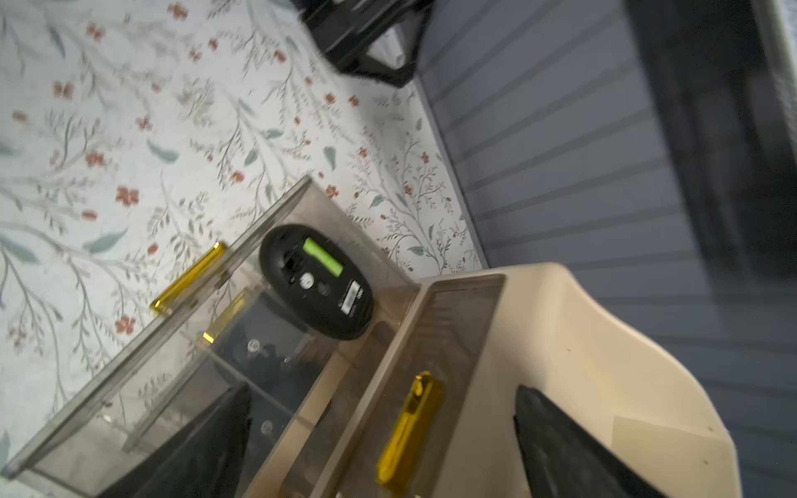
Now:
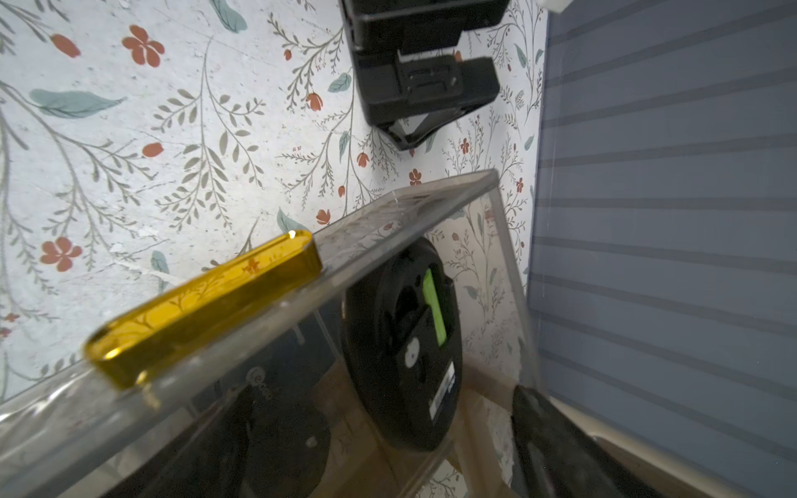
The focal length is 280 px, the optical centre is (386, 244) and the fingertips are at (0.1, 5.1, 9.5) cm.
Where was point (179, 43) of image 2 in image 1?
[145, 184]
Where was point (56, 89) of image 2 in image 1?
[93, 239]
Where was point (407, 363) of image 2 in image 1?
[304, 286]
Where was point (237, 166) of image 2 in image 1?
[204, 237]
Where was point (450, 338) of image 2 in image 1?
[345, 269]
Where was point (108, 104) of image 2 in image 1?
[120, 235]
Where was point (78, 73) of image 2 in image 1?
[100, 226]
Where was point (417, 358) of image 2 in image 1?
[313, 282]
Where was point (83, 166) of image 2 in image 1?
[120, 274]
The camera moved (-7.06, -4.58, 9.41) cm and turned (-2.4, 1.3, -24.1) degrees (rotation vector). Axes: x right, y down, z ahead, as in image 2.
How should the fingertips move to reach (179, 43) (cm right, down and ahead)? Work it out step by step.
Match in image 1: (145, 184)
Lens distortion: small, but non-square pixels can throw off triangulation
Depth by eye: about 15.1 cm
Right of the camera: about -11.2 cm
Down from the camera: about -10.1 cm
From the fingertips = (right, down, depth) - fingertips = (-11.2, -10.1, 15.1) - (0.1, 5.1, 9.5) = (-11.3, -15.2, 5.6) cm
Is that point where the fingertips would close? no
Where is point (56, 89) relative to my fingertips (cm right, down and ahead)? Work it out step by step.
Match in image 1: (93, 239)
Lens distortion: small
With the camera's turn undone = (93, 239) rotated by (2.4, -1.3, 24.1) degrees = (107, 102)
Disparity in x = 107 - 56 = 51 px
Pixels from centre = 107 - 386 = -279 px
Depth = (focal length * move right - pixels from centre * move ahead) / disparity = (280 * (-7.06) - (-279) * 9.41) / 51 = (-1976.8 - (-2625.39)) / 51 = 648.59 / 51 = 12.7 cm
Right of the camera: about -15.1 cm
Down from the camera: about -6.6 cm
From the fingertips = (right, down, depth) - fingertips = (-15.1, -6.6, 12.7) - (0.1, 5.1, 9.5) = (-15.2, -11.7, 3.2) cm
Is that point where the fingertips would close? no
